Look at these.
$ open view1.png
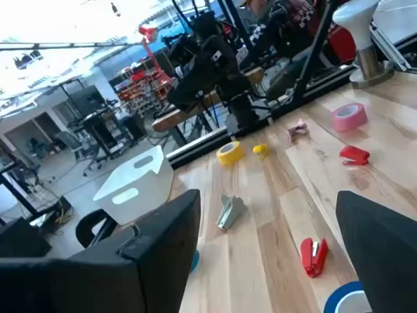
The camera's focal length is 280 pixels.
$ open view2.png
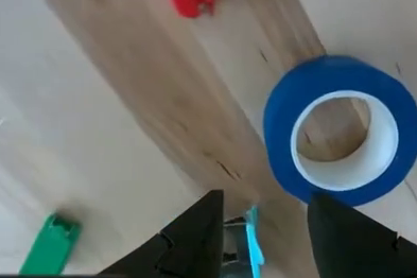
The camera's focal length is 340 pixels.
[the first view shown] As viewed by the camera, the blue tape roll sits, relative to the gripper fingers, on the right.
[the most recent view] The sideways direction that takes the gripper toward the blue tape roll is right.
